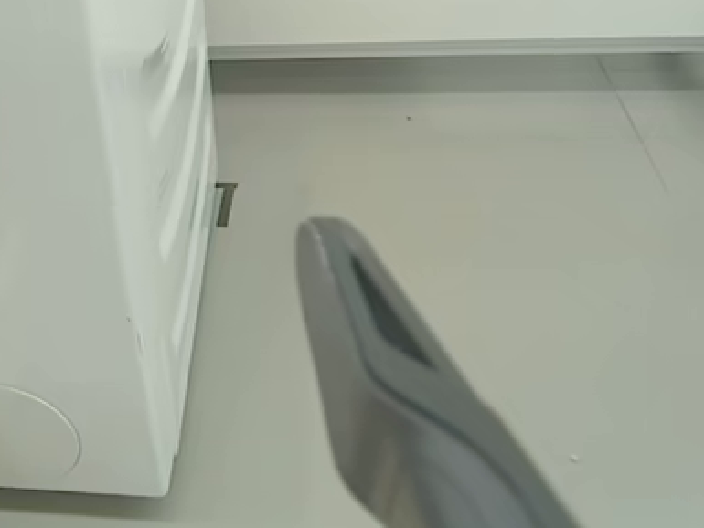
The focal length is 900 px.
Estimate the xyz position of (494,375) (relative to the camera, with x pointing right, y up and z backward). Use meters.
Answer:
(0.102, -0.083, -0.735)

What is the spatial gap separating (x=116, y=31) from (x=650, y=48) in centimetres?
77.8

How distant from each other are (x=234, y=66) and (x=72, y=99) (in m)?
0.794

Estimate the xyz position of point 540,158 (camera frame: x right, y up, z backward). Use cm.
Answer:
(18.2, 11.0, -99.1)

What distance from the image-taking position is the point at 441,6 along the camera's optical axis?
3.352 ft

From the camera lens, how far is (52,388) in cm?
53.3

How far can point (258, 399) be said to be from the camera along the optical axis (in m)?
0.704

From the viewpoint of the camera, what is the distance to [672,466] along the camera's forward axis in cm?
67.5

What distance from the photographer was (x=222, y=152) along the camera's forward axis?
1005mm

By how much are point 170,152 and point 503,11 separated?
548 millimetres

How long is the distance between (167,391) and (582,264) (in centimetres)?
41.5

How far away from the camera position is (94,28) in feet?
1.315

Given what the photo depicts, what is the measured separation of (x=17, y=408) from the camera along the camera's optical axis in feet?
1.784

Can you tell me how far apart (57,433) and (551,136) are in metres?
0.657

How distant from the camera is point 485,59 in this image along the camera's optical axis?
3.881 feet

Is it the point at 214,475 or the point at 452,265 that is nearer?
the point at 214,475

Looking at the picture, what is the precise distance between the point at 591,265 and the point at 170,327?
1.346 feet

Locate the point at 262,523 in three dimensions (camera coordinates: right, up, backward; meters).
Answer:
(-0.060, -0.174, -0.612)

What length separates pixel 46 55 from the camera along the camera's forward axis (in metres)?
0.402
